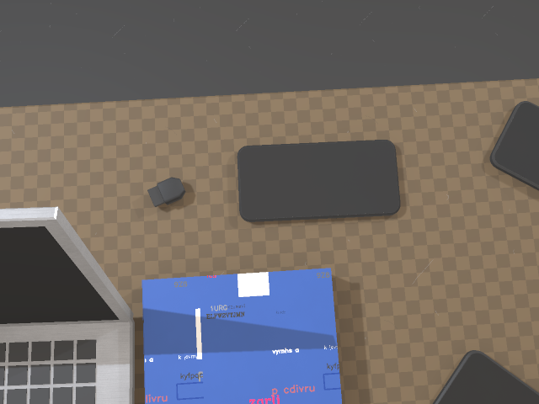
Along the camera's viewing axis, the plug @ (167, 192) is 51.4 cm out.
The distance between the lens and the phone @ (317, 180) is 52.2 cm.
Of pixel (325, 201) and pixel (512, 70), the one in front from the camera's view is pixel (325, 201).
The z-distance from the camera to pixel (181, 319) is 48.1 cm.
Pixel (118, 395) lies at roughly 48.5 cm from the camera.
The distance between the camera and pixel (83, 67) comes out to 142.8 cm.
Seen from the camera, pixel (363, 348) lies at a depth of 50.4 cm.
